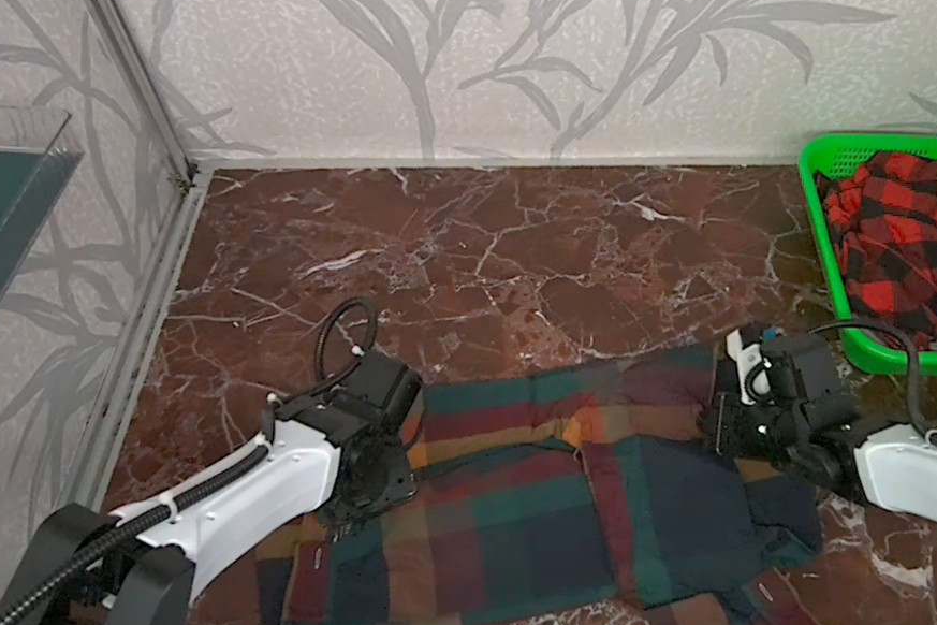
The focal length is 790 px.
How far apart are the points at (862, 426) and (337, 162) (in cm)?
88.9
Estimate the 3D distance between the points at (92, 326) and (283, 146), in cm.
39.4
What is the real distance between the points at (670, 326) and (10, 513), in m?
0.812
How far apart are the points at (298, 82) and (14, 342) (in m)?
0.510
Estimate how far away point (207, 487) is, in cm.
52.1
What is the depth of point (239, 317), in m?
1.066
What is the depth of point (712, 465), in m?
0.908
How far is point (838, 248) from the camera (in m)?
1.016
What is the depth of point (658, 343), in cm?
104.3
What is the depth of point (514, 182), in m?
1.233
